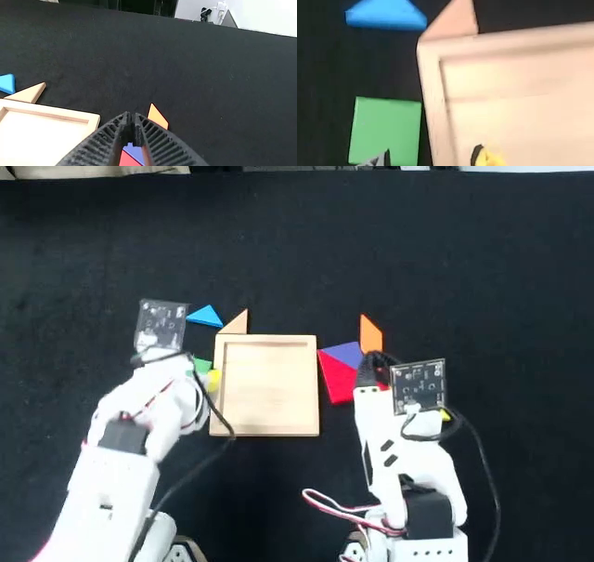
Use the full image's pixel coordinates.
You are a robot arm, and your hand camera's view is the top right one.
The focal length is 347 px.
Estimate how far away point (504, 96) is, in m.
0.192
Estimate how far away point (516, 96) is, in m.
0.192
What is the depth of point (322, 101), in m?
0.190
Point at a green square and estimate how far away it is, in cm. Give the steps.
Pixel: (385, 131)
Edge pixels: (351, 130), (420, 136)
Apparent size = sqrt((420 - 351)**2 + (136 - 130)**2) = 69 px
Real size ~ 3.5 cm
Depth = focal length * real size / apparent size = 347 * 3.5 / 69 = 17.6 cm
